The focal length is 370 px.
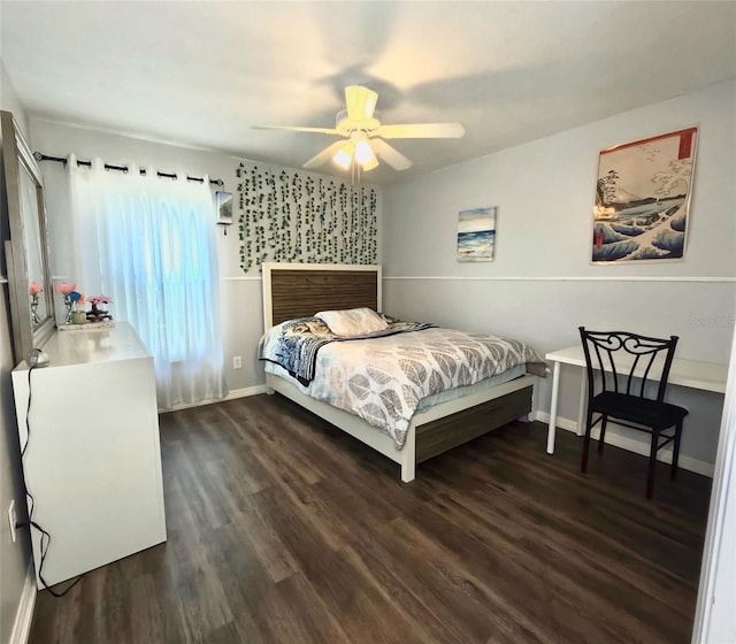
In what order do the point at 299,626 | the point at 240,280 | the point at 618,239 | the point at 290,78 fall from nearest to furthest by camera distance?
the point at 299,626
the point at 290,78
the point at 618,239
the point at 240,280

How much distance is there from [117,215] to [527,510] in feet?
11.8

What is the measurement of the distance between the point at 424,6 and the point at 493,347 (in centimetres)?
211

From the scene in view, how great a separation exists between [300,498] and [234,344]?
6.75 feet

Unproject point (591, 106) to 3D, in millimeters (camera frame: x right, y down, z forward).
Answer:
(1519, -1464, 2496)

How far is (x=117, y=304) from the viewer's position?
9.94 ft

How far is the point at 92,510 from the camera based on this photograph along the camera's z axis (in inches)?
62.9

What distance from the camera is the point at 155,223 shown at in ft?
10.3

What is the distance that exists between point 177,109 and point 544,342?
3341 millimetres

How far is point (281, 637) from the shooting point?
1.32 metres

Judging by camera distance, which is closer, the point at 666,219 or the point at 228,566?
the point at 228,566

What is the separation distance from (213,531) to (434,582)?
1104 mm

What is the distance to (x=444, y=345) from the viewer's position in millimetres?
2752

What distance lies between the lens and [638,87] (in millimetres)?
2252

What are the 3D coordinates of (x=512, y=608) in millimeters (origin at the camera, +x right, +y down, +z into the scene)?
(563, 1119, 1434)

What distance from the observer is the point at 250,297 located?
380 centimetres

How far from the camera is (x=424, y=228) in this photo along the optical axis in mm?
4164

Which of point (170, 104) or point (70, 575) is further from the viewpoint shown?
point (170, 104)

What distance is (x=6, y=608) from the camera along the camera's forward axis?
1.18m

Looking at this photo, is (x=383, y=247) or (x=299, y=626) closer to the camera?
(x=299, y=626)

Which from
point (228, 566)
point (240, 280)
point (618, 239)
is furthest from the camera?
point (240, 280)

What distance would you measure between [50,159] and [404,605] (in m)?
3.65

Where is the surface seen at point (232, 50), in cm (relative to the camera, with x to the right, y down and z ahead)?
(-68, -138, 186)
